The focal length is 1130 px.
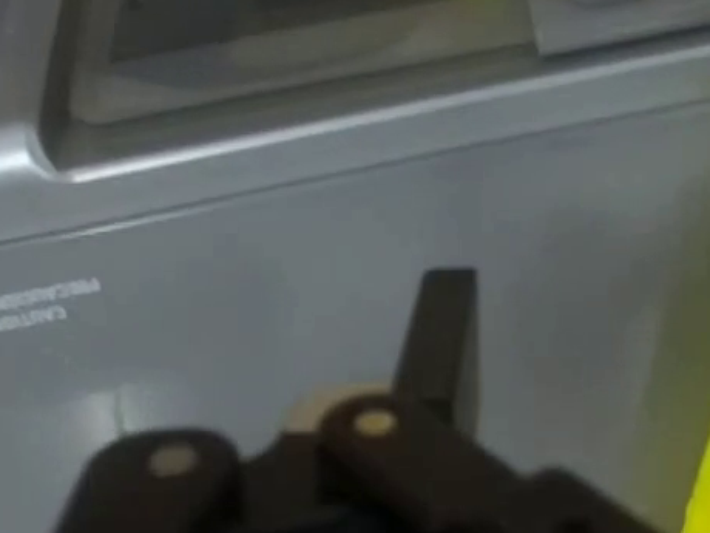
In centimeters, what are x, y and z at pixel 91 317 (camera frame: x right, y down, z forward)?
(-4.5, 0.9, 21.5)

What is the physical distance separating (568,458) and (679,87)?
9.0 cm

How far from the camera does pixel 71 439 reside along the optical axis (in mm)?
234

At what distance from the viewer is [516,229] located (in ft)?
0.652

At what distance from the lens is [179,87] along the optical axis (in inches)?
7.90

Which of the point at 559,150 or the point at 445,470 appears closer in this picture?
the point at 445,470

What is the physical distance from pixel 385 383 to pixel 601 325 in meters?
0.043

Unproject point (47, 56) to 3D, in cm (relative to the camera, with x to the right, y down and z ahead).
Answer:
(-5.2, -3.7, 20.9)

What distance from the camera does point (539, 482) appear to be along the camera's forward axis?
0.098 meters

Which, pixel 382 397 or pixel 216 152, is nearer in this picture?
pixel 382 397

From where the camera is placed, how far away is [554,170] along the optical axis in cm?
19.1

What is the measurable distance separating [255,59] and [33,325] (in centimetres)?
6.2

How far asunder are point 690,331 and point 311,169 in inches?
3.12

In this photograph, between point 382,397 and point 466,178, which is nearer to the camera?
point 382,397

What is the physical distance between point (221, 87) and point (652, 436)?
0.111 m

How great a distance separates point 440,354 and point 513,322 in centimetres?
8.2

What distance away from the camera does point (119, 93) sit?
20.3cm

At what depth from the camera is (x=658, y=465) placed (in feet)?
0.776

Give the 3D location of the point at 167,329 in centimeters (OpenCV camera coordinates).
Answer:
(-3.3, 1.1, 21.6)

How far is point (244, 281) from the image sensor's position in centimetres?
20.9

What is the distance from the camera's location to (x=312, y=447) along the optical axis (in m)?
0.119
